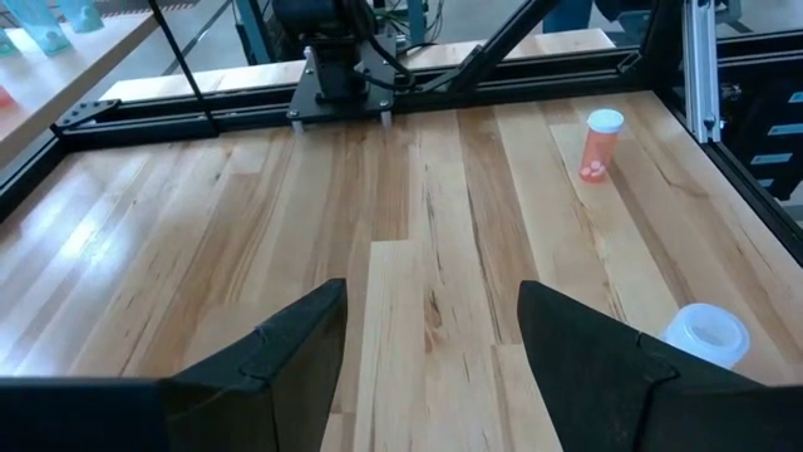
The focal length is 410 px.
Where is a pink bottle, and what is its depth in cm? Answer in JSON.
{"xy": [600, 143], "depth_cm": 35.6}
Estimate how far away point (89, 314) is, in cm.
34.4
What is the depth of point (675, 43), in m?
0.437
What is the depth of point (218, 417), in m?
0.044
